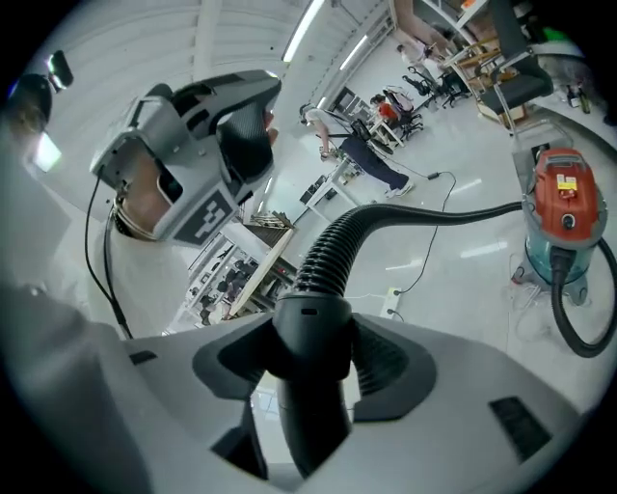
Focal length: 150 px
[request] how far the surface at [322, 192] from the surface at [442, 231]
[m]
[reply] 1.25 m
[request] Not the pixel distance, the real one: how far is the surface at [434, 208] from the surface at [363, 253] (m)?
[reply] 0.82 m
[request] what is distance of the surface at [363, 253] to the camera
[m]
[reply] 1.53 m
[request] Relative to the camera, is the surface at [322, 192] nearer than the surface at [442, 231]?
[reply] No
[request] Assess if the surface at [401, 191] is at a larger distance from the camera than the surface at [300, 137].
[reply] No
[request] Checking: how far is the surface at [434, 208] from my camera right now (m)?
[reply] 1.02 m
[request] Compute the depth of the surface at [425, 205] in camera coordinates. [m]
[reply] 1.13 m
